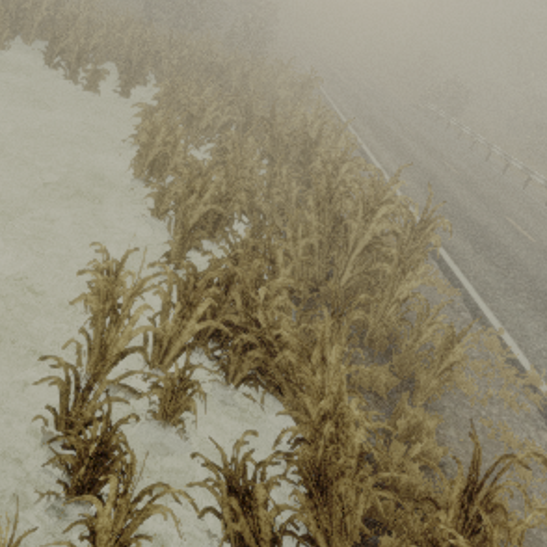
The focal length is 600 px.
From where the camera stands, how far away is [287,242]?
8.56 metres

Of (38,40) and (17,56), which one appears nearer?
(17,56)

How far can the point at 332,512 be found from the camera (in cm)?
536

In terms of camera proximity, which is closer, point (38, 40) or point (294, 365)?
point (294, 365)

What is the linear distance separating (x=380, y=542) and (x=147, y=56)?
15899 millimetres

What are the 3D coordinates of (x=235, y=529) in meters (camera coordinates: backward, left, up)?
(-5.07, 0.36, -1.92)

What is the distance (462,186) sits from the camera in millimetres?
21034

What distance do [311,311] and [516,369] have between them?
11.6 ft

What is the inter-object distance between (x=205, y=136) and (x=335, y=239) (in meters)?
6.50

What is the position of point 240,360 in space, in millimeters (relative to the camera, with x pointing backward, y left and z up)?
(-7186, 431, -938)

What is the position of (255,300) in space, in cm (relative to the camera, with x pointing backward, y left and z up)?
(-730, 26, -27)

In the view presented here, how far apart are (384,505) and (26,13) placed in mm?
17336

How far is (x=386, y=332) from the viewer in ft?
28.6

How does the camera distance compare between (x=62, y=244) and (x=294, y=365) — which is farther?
(x=62, y=244)

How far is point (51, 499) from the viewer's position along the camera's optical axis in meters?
5.58

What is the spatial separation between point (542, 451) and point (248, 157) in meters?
6.85

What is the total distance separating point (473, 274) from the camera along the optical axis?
1341 cm

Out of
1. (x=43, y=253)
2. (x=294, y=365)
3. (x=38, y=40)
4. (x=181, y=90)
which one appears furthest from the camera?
(x=38, y=40)

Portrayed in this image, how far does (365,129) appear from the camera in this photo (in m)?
24.9

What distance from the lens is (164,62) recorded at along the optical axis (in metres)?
19.2

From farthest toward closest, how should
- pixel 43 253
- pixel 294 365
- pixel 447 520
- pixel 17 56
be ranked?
pixel 17 56, pixel 43 253, pixel 294 365, pixel 447 520
